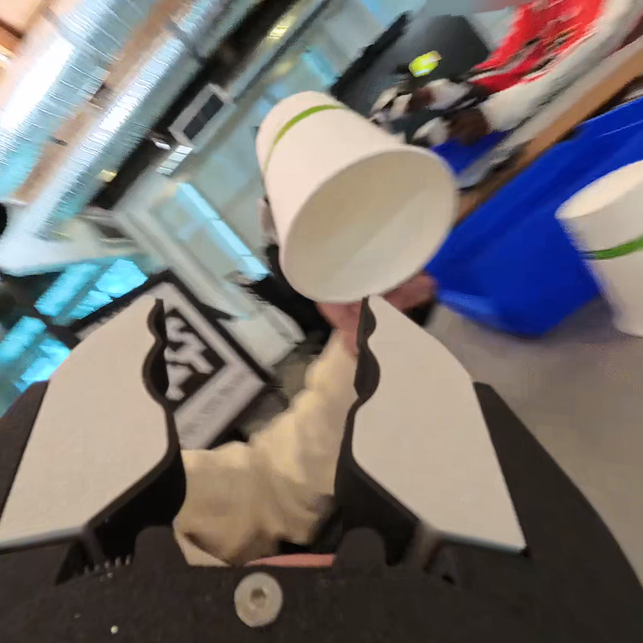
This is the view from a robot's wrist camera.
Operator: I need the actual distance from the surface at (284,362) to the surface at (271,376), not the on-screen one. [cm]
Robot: 425.3 centimetres.
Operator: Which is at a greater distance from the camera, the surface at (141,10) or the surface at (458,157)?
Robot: The surface at (141,10).
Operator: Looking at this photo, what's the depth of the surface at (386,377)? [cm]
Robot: 9.4 centimetres.
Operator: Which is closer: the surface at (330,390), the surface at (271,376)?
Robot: The surface at (330,390).
